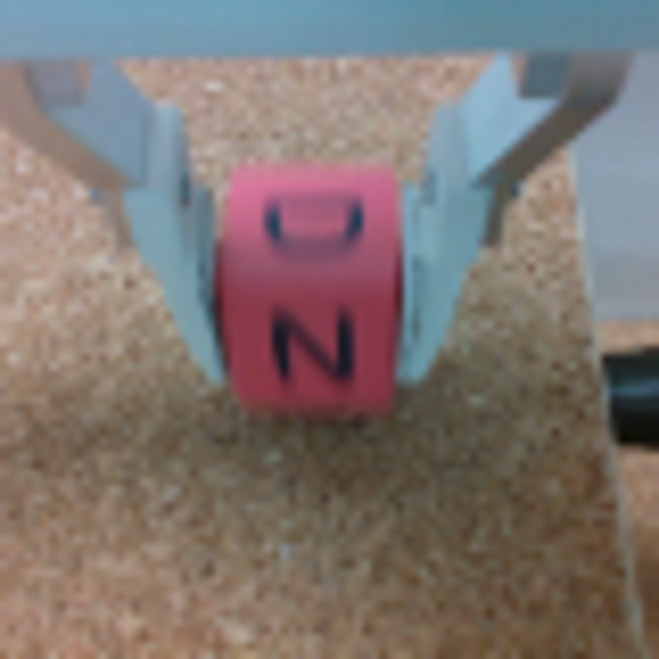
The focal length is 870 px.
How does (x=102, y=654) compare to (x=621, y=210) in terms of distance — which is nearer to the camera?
(x=102, y=654)

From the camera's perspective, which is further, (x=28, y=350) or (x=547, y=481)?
(x=28, y=350)

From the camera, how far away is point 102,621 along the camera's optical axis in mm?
168

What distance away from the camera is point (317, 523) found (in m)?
0.177

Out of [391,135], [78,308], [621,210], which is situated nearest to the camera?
[78,308]

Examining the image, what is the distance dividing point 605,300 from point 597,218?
49 mm

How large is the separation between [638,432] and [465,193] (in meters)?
0.155

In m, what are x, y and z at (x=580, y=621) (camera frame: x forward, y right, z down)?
(0.159, 0.046, 0.054)

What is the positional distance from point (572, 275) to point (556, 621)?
0.292 ft

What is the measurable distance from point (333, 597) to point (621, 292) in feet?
1.110

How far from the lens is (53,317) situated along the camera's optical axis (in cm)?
22.2

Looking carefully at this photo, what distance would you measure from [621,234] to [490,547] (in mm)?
313

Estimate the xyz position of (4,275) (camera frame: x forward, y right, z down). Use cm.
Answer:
(23.4, -8.7, -1.4)

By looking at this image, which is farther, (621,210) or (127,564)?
(621,210)

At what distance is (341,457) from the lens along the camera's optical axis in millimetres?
187

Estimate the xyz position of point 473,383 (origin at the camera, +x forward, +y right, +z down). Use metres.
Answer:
(0.196, 0.033, 0.012)

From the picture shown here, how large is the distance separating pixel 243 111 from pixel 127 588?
6.27 inches

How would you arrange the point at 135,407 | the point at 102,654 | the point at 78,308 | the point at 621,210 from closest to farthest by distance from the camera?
the point at 102,654 → the point at 135,407 → the point at 78,308 → the point at 621,210

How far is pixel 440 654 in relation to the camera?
0.157 meters

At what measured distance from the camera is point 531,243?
0.734ft

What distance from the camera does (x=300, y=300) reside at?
0.165 metres

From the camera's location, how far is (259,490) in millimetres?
183

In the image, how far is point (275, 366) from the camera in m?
0.177
